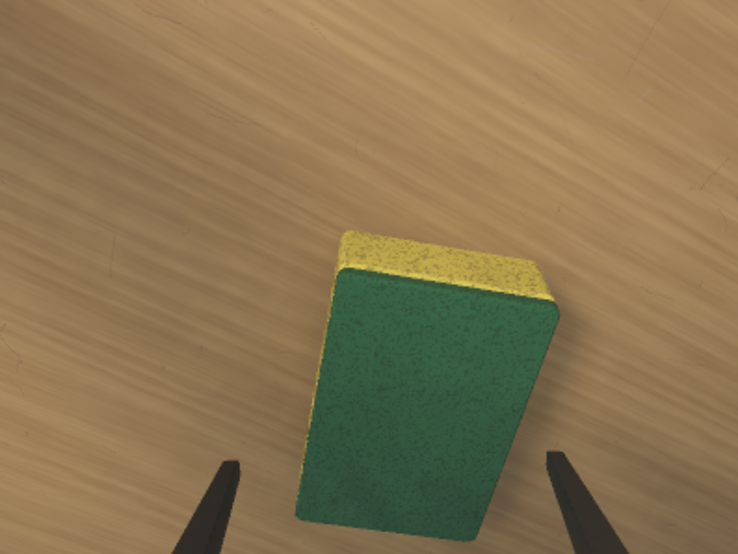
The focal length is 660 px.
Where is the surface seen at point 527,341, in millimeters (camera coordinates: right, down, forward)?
(50, 20, 208)

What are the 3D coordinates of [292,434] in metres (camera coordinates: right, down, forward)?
(-0.031, 0.064, 0.271)

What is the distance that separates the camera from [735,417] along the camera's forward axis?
10.43 inches

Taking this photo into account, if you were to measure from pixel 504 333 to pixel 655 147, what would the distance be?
0.077 m

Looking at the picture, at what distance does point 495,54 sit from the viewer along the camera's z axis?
0.199 meters

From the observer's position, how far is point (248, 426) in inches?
10.61

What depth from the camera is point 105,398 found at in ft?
0.864

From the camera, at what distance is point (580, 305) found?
24.0 centimetres

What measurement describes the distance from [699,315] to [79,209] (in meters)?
0.222

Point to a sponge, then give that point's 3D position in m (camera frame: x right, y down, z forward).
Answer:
[421, 385], at (0.017, 0.036, 0.217)

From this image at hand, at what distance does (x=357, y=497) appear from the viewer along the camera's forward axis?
0.794 feet

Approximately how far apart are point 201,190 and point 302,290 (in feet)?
0.162

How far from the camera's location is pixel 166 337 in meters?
0.249

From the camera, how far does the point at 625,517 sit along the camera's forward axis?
0.293m
